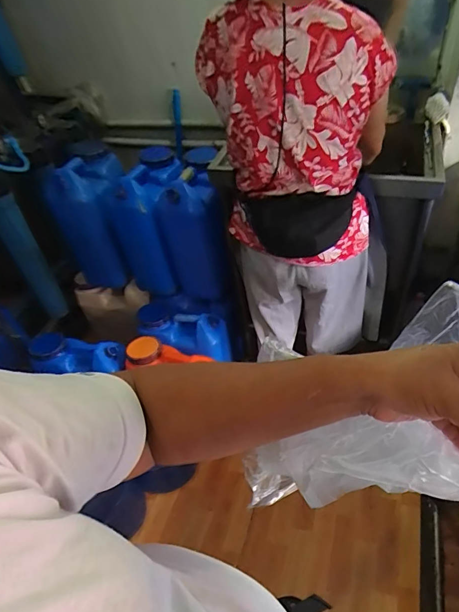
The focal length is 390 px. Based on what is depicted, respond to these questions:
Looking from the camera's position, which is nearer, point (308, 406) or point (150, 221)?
point (308, 406)

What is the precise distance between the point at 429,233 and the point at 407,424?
4.845 feet

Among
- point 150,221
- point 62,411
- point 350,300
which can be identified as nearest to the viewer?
point 62,411

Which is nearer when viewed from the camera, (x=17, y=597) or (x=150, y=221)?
(x=17, y=597)

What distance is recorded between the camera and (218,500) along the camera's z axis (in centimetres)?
126.6

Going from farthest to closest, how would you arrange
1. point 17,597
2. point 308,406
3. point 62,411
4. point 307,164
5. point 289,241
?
point 289,241
point 307,164
point 308,406
point 62,411
point 17,597

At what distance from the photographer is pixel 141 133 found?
205.9cm

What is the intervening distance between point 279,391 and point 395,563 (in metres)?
1.130

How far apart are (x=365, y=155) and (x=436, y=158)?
296 millimetres

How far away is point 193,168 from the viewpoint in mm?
1386

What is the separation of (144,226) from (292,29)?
75.9 cm

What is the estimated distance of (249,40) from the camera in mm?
933

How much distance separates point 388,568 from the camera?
1002 millimetres

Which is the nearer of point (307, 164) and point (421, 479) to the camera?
point (421, 479)

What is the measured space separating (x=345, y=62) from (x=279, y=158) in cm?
21.2

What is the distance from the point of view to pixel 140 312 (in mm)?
1545

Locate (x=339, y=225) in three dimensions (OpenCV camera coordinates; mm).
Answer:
(291, -186, 1013)

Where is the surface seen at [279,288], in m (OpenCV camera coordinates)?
(0.161, -0.034, 1.160)

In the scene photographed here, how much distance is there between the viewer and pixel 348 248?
108.1 centimetres

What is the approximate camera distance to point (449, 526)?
3.502 feet

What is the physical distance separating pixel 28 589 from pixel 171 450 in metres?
0.174

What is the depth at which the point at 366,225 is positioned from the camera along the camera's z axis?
1102mm

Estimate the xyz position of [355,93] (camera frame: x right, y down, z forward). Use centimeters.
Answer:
(28.4, -42.8, 91.9)
